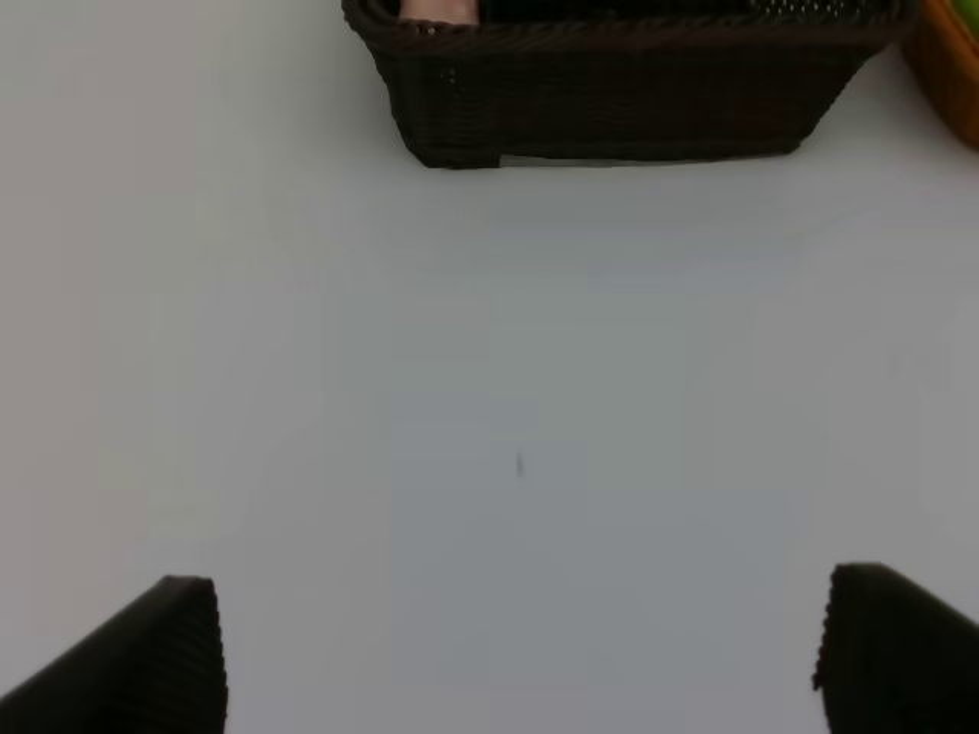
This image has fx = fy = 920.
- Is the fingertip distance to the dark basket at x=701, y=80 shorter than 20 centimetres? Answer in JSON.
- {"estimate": false}
